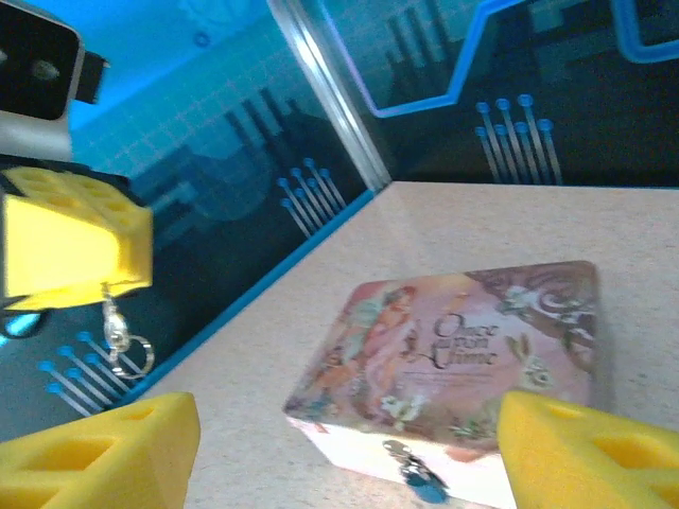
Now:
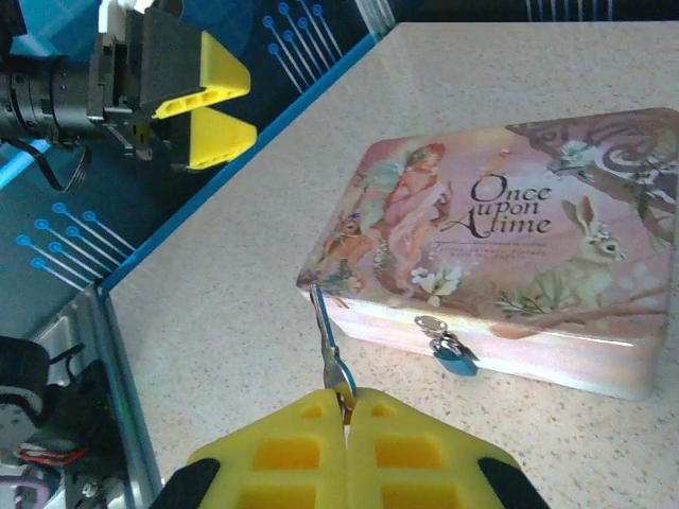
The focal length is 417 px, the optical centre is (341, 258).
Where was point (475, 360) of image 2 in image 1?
[445, 487]
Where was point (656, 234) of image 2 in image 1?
[578, 366]
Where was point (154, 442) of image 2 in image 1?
out of view
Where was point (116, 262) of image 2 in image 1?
[126, 388]
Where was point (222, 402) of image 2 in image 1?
out of view
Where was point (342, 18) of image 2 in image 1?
[345, 178]
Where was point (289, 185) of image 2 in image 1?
[291, 318]
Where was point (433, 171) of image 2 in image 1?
[405, 310]
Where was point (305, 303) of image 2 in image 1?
[295, 431]
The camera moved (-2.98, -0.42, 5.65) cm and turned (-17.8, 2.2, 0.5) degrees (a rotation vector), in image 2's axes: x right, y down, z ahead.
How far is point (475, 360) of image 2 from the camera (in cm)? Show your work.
Match in image 1: (445, 487)
Lens distortion: small
Without the rotation = (445, 487) rotated by (17.8, -2.2, -0.5) degrees = (419, 337)
Parallax in x = 419 - 475 = -56 px
Pixels from centre = 419 - 341 = 78 px
Depth = (focal length * move right - pixels from centre * move ahead) / parallax = (417 * (-2.98) - 78 * 5.65) / (-56) = (-1242.66 - 440.7) / (-56) = -1683.36 / (-56) = 30.1 cm
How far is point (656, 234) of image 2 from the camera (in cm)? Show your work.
Match in image 1: (578, 366)
Lens distortion: small
Without the rotation = (578, 366) rotated by (17.8, -2.2, -0.5) degrees = (551, 231)
Parallax in x = 551 - 656 = -105 px
Pixels from centre = 551 - 341 = 210 px
Depth = (focal length * move right - pixels from centre * move ahead) / parallax = (417 * (-2.98) - 210 * 5.65) / (-105) = (-1242.66 - 1186.5) / (-105) = -2429.16 / (-105) = 23.1 cm
